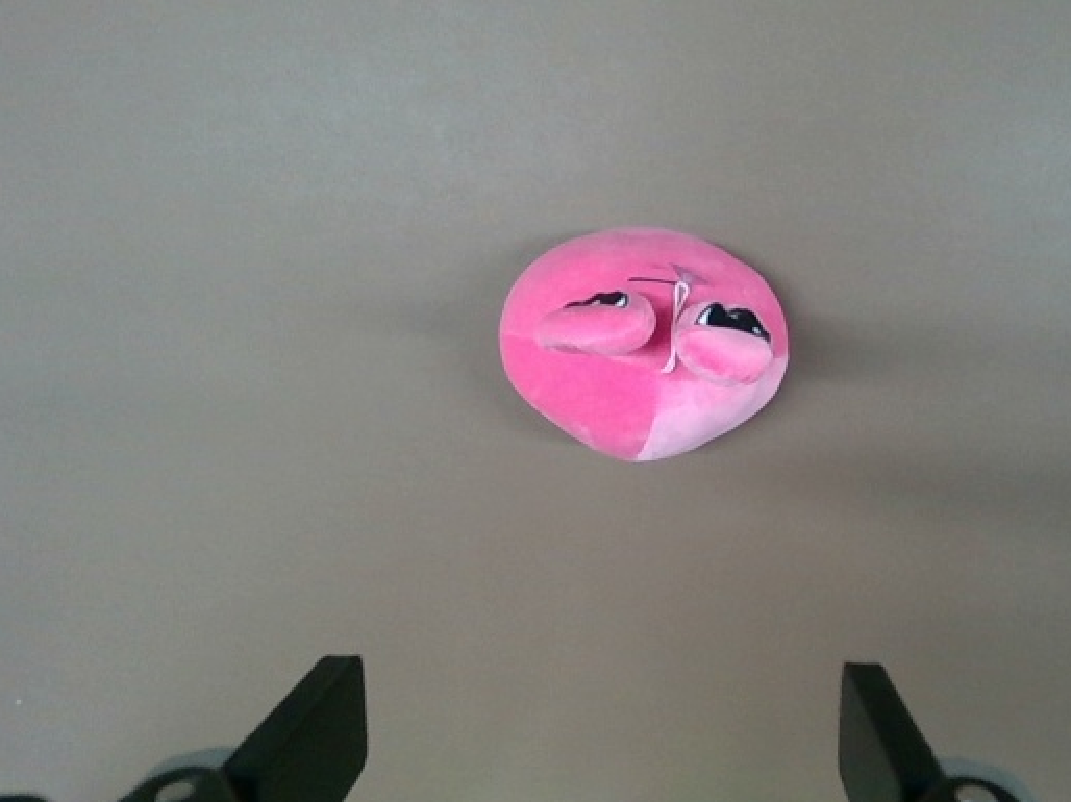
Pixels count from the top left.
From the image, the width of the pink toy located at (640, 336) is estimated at 17.2 cm.
